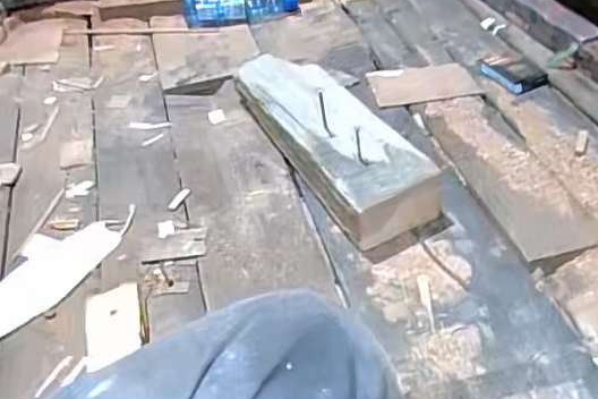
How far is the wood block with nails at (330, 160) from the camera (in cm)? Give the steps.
Opposite edges: (262, 54), (416, 228)
True span ≈ 30.5 cm
Apparent span = √((416 − 262)² + (228 − 54)²) = 232 px
Focal length ≈ 640 px
Distance from the camera = focal length × true span ÷ apparent span = 640 × 30.5 ÷ 232 = 84.1 cm
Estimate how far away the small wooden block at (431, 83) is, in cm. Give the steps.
Opposite edges: (371, 92), (476, 80)
True span ≈ 15.7 cm
Apparent span = √((476 − 371)² + (92 − 80)²) = 106 px
Distance from the camera = focal length × true span ÷ apparent span = 640 × 15.7 ÷ 106 = 94.8 cm
